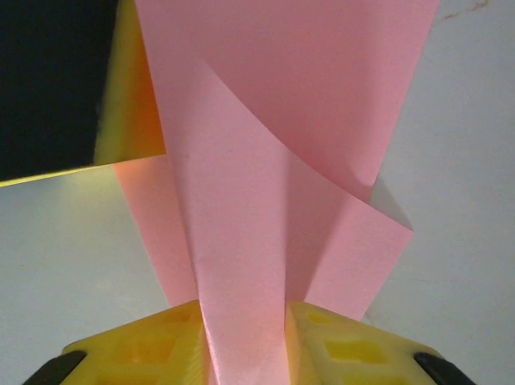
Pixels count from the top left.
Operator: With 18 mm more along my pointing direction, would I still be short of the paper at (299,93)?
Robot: Yes.
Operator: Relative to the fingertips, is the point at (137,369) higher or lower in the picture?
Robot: Lower.
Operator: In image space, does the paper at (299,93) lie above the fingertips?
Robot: Yes.
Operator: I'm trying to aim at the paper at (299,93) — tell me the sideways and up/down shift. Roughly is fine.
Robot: Right: 15 mm; up: 53 mm.
